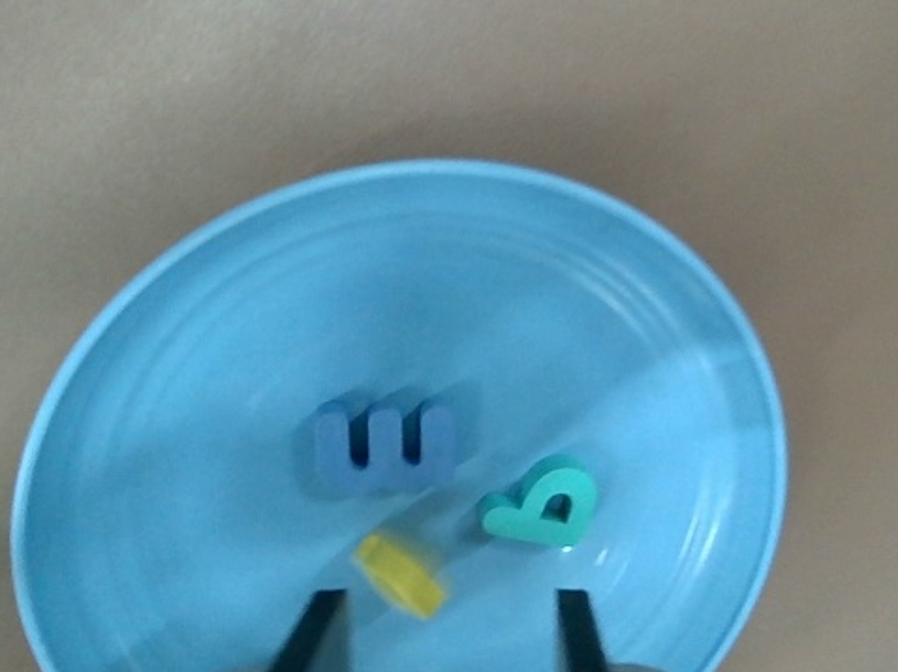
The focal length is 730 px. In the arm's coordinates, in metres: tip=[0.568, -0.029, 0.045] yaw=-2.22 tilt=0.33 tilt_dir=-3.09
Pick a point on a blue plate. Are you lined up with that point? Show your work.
Blue plate: pixel (510, 293)
Where the gripper would land: (424, 521)
Error right in the picture: about 0.025 m
Error up in the picture: about 0.064 m
Picture right, in the arm's axes = (cos(yaw), sin(yaw)) = (cos(-2.22), sin(-2.22)) = (-0.605, -0.797)
Picture up, in the arm's axes = (-sin(yaw), cos(yaw)) = (0.797, -0.605)
Move = error right * picture right + error up * picture up = 0.025 * (-0.605, -0.797) + 0.064 * (0.797, -0.605) = (0.036, -0.059) m
Goal = tip + move = (0.568, -0.029) + (0.036, -0.059) = (0.604, -0.088) m
Length of the move = sqrt(0.036^2 + (-0.059)^2) = 0.069 m
Lined up (within 0.02 m)? 0.069 >= 0.02, so no
